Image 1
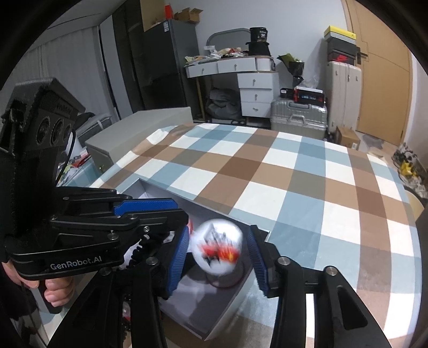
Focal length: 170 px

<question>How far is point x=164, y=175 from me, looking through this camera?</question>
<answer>around 31.9 cm</answer>
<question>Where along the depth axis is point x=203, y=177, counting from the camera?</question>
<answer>around 29.5 cm</answer>
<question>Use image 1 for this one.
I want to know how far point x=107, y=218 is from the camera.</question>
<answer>around 8.7 cm</answer>
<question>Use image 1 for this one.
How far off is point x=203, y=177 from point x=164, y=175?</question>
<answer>around 8.7 cm</answer>
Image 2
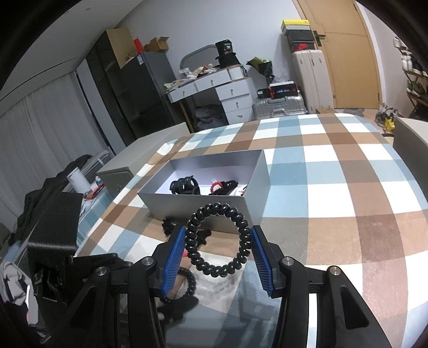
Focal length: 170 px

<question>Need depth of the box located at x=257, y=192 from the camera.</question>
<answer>around 18.5 cm</answer>
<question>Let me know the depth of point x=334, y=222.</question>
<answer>around 15.5 cm</answer>
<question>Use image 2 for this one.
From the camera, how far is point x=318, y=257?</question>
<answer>around 13.4 cm</answer>
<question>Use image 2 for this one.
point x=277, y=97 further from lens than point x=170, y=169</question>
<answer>yes</answer>
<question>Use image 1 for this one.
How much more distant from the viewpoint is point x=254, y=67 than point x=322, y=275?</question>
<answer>around 112.4 cm</answer>
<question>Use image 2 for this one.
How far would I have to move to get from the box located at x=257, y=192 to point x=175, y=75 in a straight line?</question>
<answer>around 244.3 cm</answer>
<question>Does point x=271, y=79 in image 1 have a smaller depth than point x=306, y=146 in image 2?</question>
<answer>no</answer>
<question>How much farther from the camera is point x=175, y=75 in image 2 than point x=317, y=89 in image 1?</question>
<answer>62.3 cm</answer>
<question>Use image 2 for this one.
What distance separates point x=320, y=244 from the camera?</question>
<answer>around 14.4 cm</answer>
